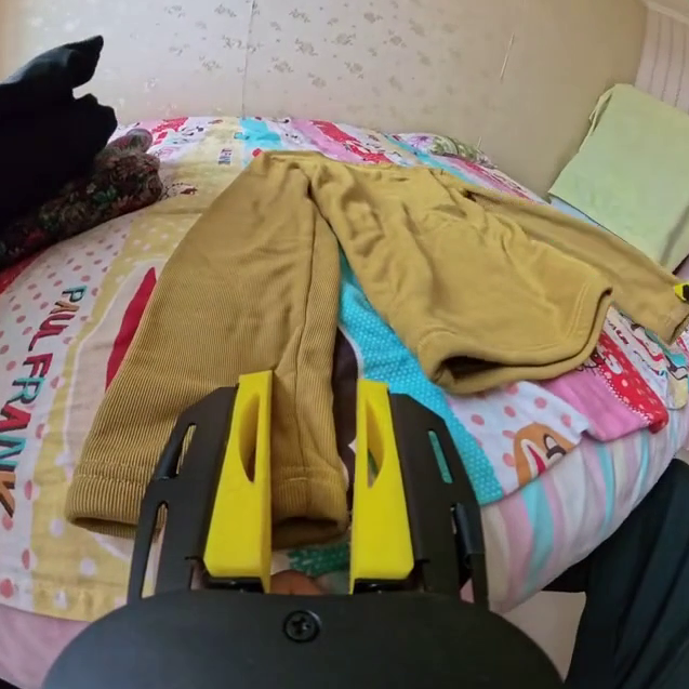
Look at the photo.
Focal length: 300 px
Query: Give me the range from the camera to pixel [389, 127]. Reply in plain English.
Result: Somewhere near 61.9 inches.
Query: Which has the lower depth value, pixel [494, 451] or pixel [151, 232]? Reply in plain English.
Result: It's pixel [494, 451].
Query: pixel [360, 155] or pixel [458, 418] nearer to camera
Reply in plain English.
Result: Pixel [458, 418] is the nearer one.
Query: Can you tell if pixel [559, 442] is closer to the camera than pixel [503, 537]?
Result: No
